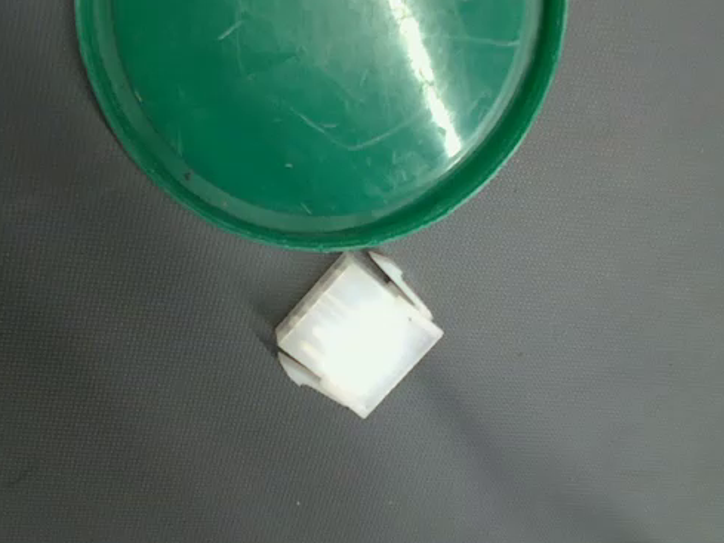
Tell me the width of the terminal in the real world.
[a] 0.029 m [b] 0.198 m [c] 0.055 m [d] 0.104 m
[a] 0.029 m
Let me know the depth of the terminal.
[a] 0.095 m [b] 0.180 m
[b] 0.180 m
